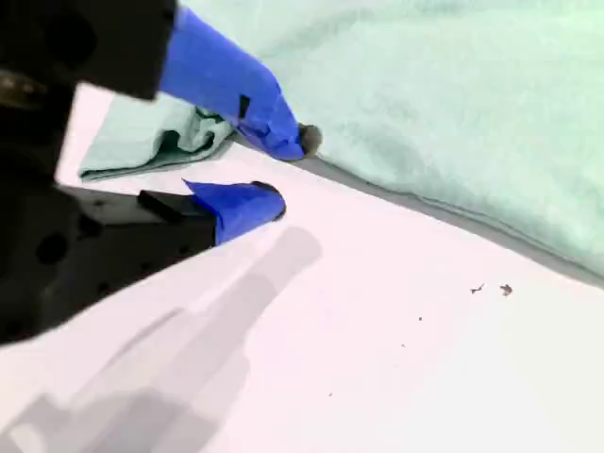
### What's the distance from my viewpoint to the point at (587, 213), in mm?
Approximately 94 millimetres

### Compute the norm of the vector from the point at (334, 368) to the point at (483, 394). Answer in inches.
Approximately 1.4 inches

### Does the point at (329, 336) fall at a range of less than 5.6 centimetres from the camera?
No

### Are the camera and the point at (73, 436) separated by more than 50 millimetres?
Yes

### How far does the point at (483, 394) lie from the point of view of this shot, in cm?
Approximately 8.2 centimetres

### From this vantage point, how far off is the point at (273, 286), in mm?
Approximately 118 millimetres

